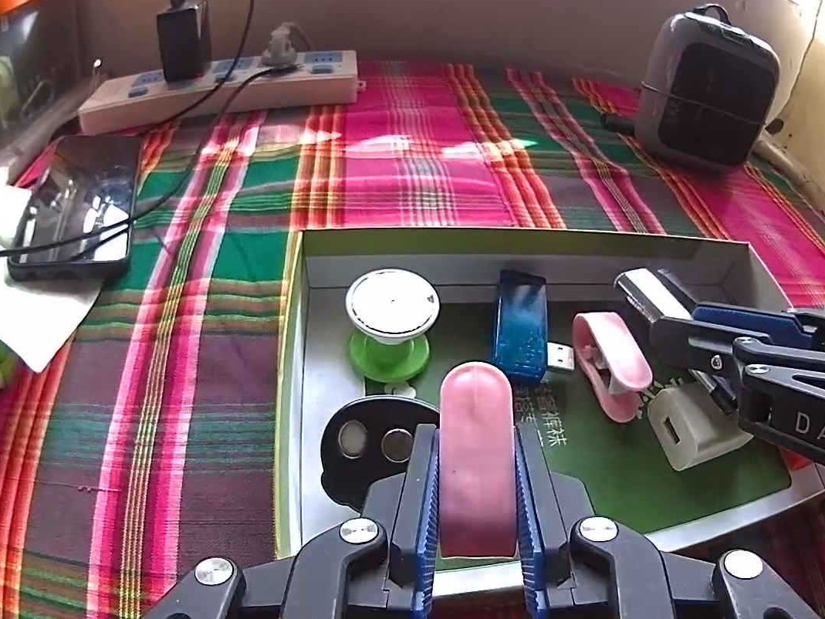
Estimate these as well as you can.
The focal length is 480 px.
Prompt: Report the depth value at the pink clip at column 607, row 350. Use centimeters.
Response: Approx. 18.6 centimeters

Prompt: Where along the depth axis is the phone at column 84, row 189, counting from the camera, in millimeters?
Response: Approx. 216 millimeters

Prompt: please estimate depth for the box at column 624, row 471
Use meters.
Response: Approx. 0.177 meters

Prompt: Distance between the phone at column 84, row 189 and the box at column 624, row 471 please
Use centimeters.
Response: Approx. 33.5 centimeters

